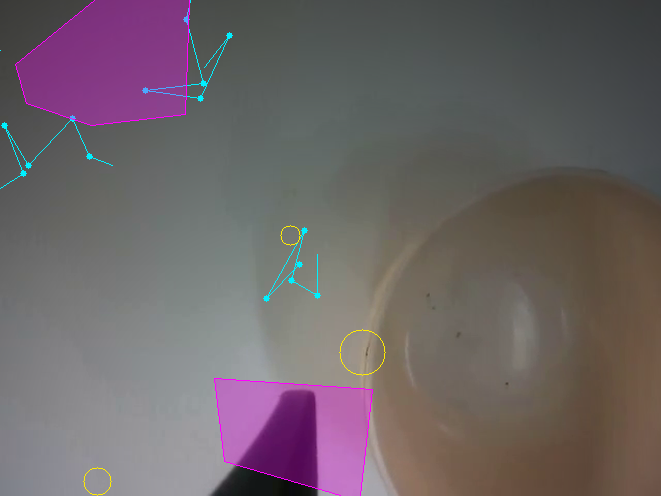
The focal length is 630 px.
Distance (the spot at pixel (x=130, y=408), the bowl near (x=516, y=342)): 17 cm
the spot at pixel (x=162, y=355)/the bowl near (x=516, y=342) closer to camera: The spot at pixel (x=162, y=355)
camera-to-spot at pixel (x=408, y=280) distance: 28 cm
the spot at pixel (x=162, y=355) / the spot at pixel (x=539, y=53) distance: 21 cm
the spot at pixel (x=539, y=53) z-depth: 29 cm
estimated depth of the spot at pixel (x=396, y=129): 27 cm
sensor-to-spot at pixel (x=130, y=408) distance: 25 cm
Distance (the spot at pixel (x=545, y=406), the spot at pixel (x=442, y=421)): 5 cm
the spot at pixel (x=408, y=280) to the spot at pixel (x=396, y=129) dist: 7 cm
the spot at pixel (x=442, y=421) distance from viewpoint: 29 cm
